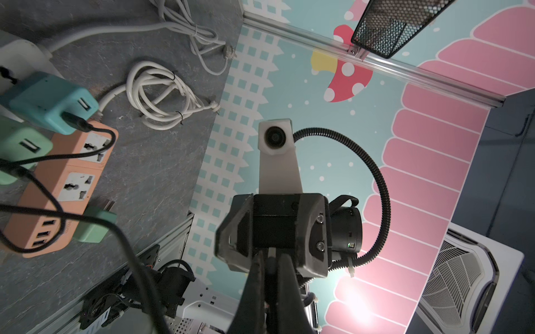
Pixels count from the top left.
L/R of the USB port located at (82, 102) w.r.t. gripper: left
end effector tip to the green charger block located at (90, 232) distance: 0.327 m
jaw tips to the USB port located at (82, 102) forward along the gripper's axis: 0.114 m
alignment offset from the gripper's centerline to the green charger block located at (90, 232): 0.268 m left, 0.125 m down
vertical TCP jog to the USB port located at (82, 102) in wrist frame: 0.056 m up
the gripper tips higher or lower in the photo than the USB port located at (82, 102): lower
